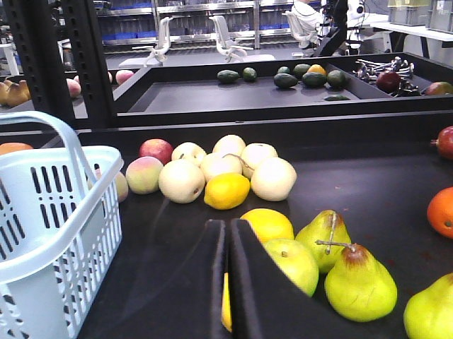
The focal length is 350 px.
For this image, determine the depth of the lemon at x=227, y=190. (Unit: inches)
24.2 inches.
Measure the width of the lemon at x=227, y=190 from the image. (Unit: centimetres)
7.9 centimetres.
